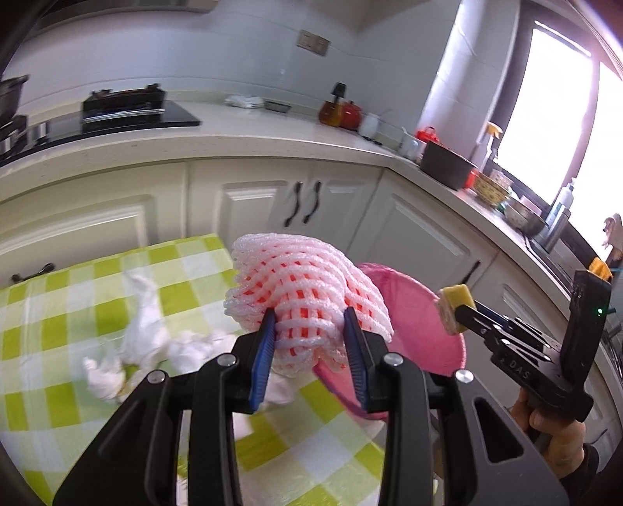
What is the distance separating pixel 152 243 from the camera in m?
0.401

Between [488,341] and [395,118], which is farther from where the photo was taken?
[395,118]

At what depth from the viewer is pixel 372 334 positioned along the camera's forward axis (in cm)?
9.3

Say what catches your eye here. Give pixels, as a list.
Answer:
- pink foam fruit net (304, 288)

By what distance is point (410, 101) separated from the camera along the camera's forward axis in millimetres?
762

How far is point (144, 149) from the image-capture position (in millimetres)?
263

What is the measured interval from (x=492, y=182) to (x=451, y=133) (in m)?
0.495

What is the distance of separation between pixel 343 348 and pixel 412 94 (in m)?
1.028

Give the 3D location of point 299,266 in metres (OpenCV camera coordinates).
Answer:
(-0.006, 0.005, 0.120)

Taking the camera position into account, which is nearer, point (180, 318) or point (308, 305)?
point (308, 305)

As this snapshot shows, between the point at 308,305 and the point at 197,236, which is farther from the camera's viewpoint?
the point at 197,236

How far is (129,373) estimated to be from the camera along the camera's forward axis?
18.7cm

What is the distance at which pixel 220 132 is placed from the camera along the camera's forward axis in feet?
1.117

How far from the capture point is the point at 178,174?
0.353 m

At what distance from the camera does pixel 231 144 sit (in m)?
0.356

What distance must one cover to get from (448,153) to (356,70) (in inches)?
28.48

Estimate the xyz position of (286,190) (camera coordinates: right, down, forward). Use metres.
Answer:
(-0.056, -0.155, 0.547)

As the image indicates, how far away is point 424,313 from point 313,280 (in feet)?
1.214
